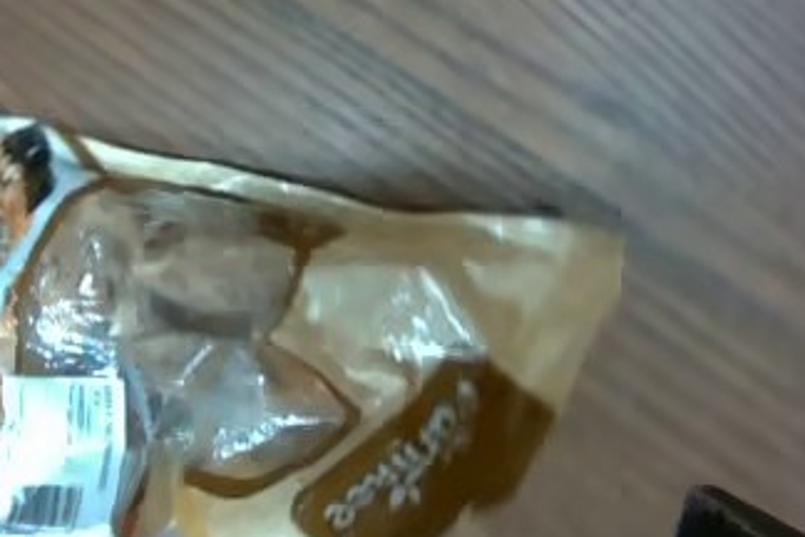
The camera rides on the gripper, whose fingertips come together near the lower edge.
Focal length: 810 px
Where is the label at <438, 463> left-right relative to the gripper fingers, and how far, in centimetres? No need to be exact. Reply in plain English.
Measured left/right from the fingertips, the label at <438, 463> sits 4cm to the right.

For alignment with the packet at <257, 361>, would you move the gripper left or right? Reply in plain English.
To bring the tool in line with the packet at <257, 361>, nudge it left.

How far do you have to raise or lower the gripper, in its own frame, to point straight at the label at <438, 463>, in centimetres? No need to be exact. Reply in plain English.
The up/down offset of the label at <438, 463> from the tool axis, in gripper coordinates, is 8cm down.

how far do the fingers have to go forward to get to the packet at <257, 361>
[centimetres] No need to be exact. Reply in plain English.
The approach-axis offset between the TCP and the packet at <257, 361> is 13cm.

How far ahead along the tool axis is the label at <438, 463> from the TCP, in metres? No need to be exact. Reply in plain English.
The forward offset of the label at <438, 463> from the gripper's fingertips along the approach axis is 0.11m.

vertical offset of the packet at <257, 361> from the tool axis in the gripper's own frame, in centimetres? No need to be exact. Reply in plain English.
The TCP, moving up or down in the tool frame to center on the packet at <257, 361>, needs to go 6cm down.

